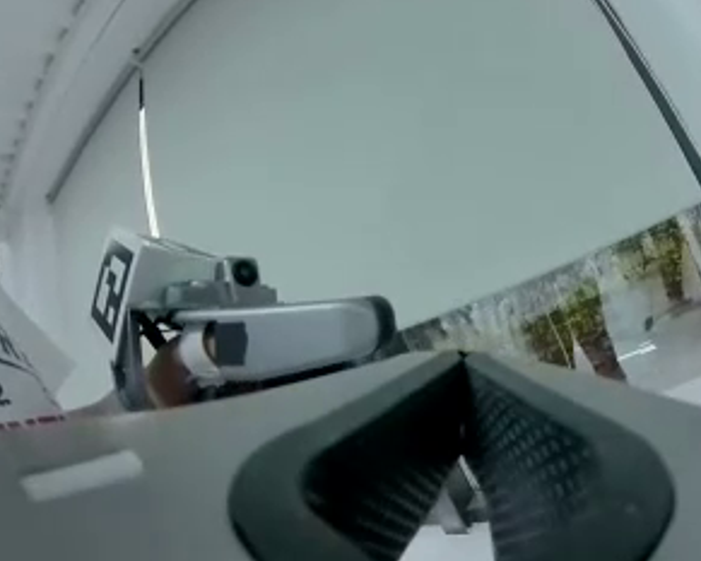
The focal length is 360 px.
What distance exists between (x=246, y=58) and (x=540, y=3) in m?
1.035

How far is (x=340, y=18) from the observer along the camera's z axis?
36.96 inches

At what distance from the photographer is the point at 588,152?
0.623m

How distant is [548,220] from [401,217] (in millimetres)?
370

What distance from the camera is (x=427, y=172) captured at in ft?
2.804

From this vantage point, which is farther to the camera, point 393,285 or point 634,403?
point 393,285

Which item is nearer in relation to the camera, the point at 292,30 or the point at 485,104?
the point at 485,104

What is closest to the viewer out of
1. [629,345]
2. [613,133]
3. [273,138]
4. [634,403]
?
[634,403]

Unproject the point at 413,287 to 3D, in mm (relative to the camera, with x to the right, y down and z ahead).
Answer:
(156, 21, 936)

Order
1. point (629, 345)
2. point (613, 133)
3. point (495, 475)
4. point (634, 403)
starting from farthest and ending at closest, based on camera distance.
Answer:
point (629, 345) > point (613, 133) > point (495, 475) > point (634, 403)

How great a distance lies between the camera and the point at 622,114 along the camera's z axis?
560 millimetres

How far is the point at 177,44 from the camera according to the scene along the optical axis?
1.485m

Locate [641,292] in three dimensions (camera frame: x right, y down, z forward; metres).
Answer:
(0.758, 0.079, 0.787)

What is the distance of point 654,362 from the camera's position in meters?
0.810

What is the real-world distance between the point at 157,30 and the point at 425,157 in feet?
5.399

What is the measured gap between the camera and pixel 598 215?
64.2 centimetres

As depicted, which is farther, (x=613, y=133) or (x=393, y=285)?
(x=393, y=285)

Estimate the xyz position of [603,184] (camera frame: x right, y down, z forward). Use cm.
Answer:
(52.4, -18.2, 62.0)

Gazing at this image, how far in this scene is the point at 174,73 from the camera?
1496mm

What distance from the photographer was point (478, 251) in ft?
2.686

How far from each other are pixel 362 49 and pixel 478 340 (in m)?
0.900

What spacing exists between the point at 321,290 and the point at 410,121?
1.790 ft

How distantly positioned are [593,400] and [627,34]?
0.872 m
